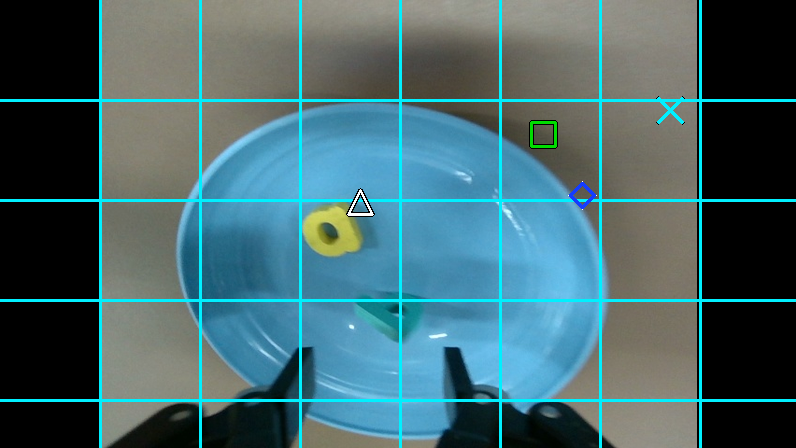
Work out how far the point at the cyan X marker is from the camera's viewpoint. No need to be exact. Approximately 14 cm.
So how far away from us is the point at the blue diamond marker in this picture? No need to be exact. Maybe 16 cm.
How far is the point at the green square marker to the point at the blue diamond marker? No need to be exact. It comes to 3 cm.
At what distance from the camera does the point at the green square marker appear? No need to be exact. Somewhere near 15 cm.
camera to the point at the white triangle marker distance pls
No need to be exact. It's about 17 cm away.
